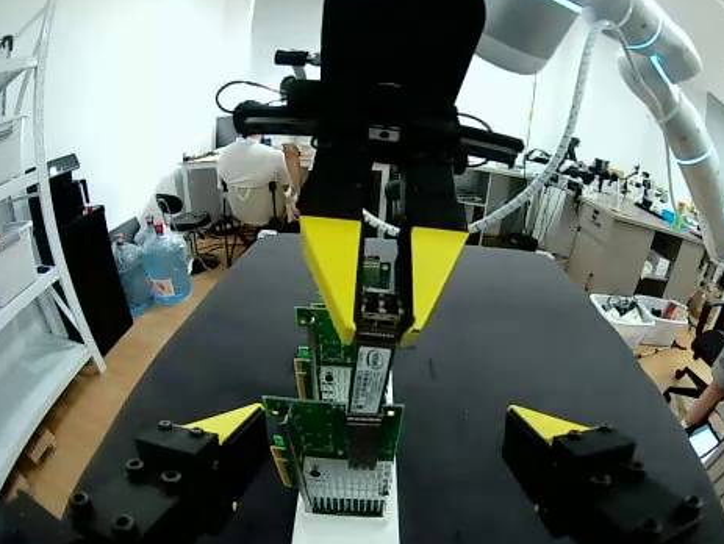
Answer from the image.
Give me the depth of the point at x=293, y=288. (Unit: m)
0.533
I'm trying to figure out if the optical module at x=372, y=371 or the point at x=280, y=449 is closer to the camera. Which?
optical module at x=372, y=371
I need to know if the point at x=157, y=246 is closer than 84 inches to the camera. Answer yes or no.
yes
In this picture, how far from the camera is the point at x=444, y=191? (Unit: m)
0.152
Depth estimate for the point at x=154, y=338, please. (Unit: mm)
1497
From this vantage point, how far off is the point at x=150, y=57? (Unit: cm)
172.2
